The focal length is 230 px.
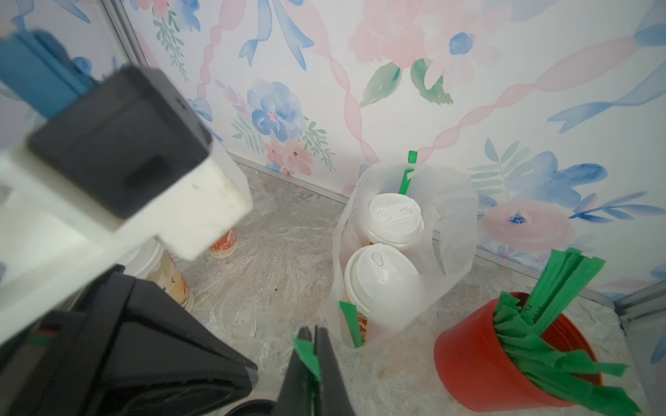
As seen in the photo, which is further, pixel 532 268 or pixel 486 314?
pixel 532 268

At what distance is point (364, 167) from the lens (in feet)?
1.772

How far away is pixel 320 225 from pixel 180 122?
0.479 meters

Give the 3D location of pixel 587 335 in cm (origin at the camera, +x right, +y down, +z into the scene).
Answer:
(47.7, 20.9, 41.3)

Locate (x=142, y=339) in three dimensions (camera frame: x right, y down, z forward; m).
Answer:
(-0.068, 0.048, 0.090)

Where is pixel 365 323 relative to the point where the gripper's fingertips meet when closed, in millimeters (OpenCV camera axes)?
(48, 60, 145)

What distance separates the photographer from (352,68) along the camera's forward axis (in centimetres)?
41.9

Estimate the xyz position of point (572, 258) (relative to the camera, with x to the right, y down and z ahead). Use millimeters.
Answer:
(281, 52, 258)

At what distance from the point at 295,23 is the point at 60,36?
0.494 meters

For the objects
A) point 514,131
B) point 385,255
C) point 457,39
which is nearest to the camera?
point 385,255

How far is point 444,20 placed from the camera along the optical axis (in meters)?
0.328

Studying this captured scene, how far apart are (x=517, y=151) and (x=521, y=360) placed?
12.14 inches

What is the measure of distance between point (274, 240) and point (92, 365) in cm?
42.9

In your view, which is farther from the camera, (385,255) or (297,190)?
(297,190)

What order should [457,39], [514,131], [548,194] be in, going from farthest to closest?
[548,194] → [514,131] → [457,39]

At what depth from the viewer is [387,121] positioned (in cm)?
45.2

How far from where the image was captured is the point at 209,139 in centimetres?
6.5

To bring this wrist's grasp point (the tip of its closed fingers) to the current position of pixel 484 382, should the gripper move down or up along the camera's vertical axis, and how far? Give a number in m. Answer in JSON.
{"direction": "down", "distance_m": 0.147}

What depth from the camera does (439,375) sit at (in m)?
0.364

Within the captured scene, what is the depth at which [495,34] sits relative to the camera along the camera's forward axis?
316mm

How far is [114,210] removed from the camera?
0.197ft

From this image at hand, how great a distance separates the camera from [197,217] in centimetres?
6.8

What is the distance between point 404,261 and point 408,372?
8.18 inches

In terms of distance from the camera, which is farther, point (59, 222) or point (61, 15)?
point (61, 15)

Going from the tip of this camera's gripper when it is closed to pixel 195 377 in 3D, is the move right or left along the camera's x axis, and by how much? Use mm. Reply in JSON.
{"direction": "left", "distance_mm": 55}

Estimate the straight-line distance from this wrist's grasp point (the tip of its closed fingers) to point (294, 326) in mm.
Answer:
335

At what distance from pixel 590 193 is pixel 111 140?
23.53 inches
